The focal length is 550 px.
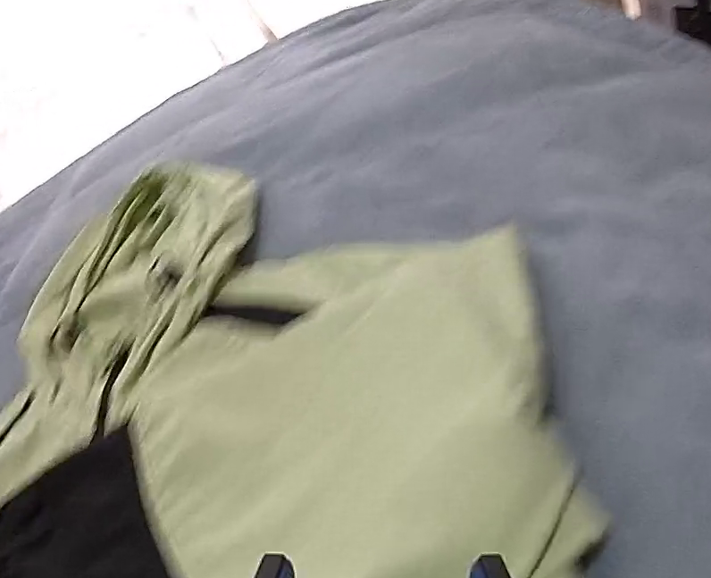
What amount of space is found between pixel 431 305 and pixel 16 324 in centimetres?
56.0

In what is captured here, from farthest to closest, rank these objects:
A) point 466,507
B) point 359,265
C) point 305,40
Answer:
1. point 305,40
2. point 359,265
3. point 466,507

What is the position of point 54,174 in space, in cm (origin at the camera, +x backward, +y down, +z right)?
(-127.3, -34.7, -78.8)

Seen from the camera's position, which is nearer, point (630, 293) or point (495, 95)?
point (630, 293)

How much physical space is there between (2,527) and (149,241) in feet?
1.09

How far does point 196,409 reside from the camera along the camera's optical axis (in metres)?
0.33

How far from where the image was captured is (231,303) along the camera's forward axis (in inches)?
15.52

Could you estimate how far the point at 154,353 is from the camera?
391mm

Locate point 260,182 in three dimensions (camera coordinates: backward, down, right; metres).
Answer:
(-0.556, -0.113, -0.098)

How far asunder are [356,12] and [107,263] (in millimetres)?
786

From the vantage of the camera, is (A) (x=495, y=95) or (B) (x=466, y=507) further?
(A) (x=495, y=95)

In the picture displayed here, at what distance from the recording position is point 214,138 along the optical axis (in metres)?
0.73

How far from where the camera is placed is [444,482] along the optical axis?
0.667 ft

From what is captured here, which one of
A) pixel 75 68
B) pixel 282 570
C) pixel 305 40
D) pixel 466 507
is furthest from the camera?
pixel 75 68

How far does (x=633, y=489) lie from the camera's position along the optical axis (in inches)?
7.29

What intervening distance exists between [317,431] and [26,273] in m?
0.66

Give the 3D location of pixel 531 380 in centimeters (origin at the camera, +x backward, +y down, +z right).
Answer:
(-22.7, 3.8, 7.7)

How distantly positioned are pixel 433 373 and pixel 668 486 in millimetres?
123

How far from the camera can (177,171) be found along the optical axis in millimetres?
609

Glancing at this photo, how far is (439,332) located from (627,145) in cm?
23.4

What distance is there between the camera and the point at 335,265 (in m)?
0.38

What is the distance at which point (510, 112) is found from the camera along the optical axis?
477 mm

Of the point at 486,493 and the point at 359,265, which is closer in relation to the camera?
the point at 486,493
